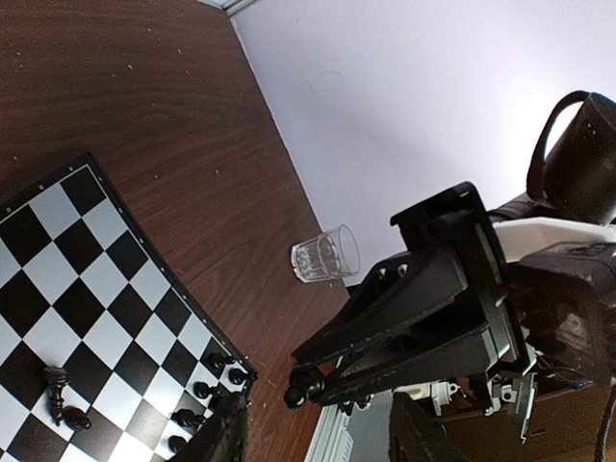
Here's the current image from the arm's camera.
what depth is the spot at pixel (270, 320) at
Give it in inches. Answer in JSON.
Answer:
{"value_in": 16.4}
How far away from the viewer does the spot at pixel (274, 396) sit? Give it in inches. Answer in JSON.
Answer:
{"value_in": 14.7}
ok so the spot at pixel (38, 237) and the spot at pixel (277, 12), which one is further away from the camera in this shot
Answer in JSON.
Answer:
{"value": "spot at pixel (277, 12)"}
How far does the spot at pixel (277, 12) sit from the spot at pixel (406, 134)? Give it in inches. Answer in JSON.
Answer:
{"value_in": 14.8}
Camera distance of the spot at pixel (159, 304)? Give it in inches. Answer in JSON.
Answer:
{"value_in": 9.7}
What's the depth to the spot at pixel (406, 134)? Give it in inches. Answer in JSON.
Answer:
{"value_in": 23.7}
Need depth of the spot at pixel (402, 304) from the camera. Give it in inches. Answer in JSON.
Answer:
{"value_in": 4.9}
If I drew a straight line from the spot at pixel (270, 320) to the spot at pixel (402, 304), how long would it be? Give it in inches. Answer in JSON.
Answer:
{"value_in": 12.5}
